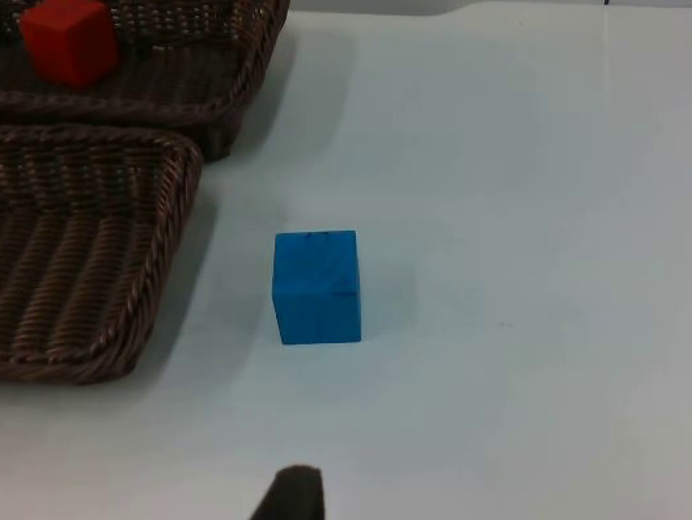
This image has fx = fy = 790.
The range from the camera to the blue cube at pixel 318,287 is 0.45 m.
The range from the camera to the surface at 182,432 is 0.45 m.
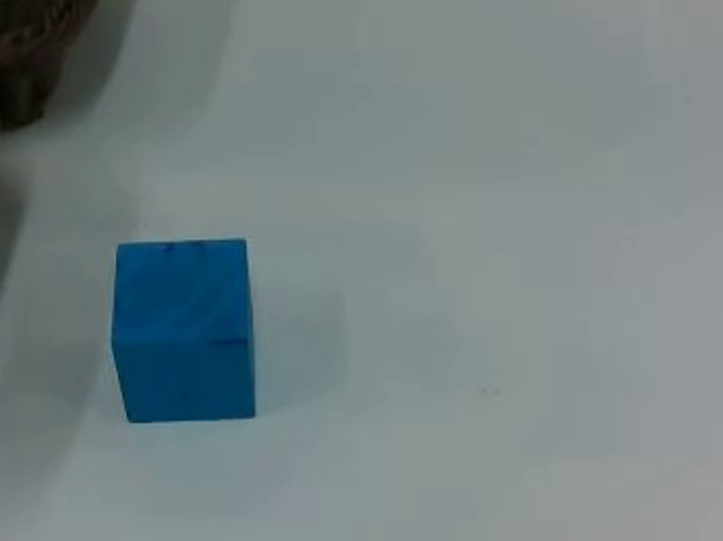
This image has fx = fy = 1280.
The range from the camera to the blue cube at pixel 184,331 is 0.45 m.
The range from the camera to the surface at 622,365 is 0.50 m.
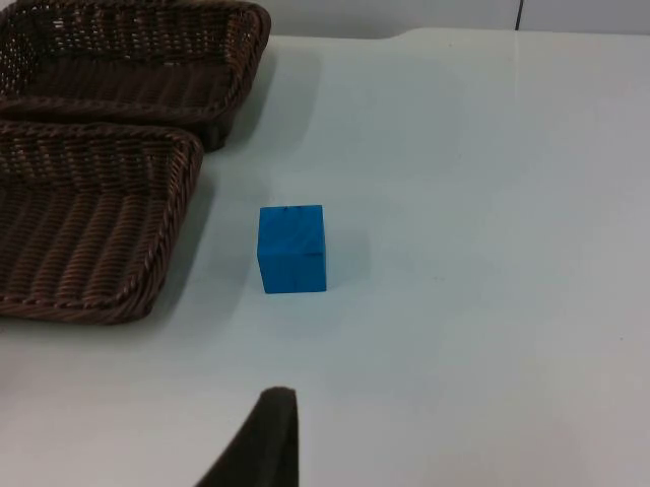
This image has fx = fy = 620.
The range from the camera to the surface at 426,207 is 0.54 m.
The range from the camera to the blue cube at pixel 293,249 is 0.45 m.
